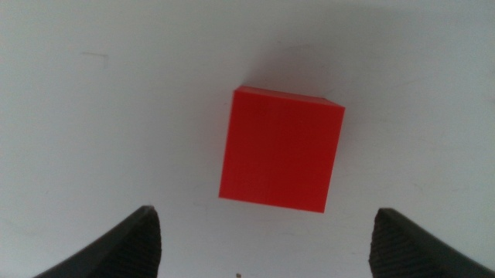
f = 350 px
Q: I'm trying to aim at the red cube near [284, 126] — tell me the sideways and up/down shift. Give it in mm. Use a full sentence.
A: Before approaching the red cube near [284, 126], the arm must first move 10 mm to the right and 25 mm up.
Q: how far ahead along the gripper direction is the red cube near [284, 126]
Give it in mm. Use a full sentence.
A: The approach depth from the fingertips to the red cube near [284, 126] is about 43 mm.
